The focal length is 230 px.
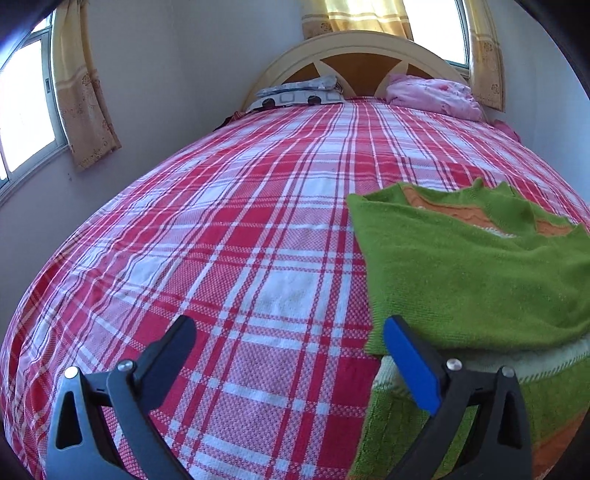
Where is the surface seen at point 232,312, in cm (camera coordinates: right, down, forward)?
(-4.1, 4.5, 15.8)

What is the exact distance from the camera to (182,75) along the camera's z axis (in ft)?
4.35

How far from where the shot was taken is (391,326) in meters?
0.10

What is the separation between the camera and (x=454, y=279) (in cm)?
11.7

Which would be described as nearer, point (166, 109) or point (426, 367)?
point (426, 367)

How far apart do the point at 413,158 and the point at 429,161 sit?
28 millimetres

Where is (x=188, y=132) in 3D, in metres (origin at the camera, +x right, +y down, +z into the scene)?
(-0.831, -0.999, 1.561)

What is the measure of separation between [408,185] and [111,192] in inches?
57.43

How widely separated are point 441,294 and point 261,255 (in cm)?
14.9

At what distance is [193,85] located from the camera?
4.778ft

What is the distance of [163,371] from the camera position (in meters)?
0.07

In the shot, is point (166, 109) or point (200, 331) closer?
point (200, 331)

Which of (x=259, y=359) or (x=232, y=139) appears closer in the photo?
(x=259, y=359)

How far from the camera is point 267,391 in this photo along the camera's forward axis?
0.11 m

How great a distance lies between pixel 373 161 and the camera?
12.58 inches

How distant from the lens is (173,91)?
129.3 centimetres

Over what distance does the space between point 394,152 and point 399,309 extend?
0.34 m

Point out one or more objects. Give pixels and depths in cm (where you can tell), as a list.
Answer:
- headboard [354, 55]
- plaid bedspread [228, 236]: 23.1 cm
